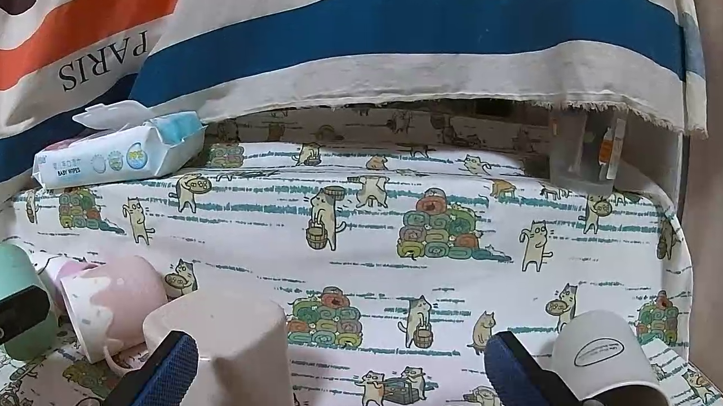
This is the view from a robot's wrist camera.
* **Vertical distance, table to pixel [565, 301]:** 3.9 centimeters
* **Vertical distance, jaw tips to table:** 11.8 centimeters
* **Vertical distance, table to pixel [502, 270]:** 7.2 centimeters
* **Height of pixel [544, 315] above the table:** 2.5 centimeters
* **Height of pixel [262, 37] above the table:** 29.6 centimeters
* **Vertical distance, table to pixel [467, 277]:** 6.5 centimeters
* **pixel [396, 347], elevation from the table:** 0.0 centimeters
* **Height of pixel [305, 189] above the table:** 14.2 centimeters
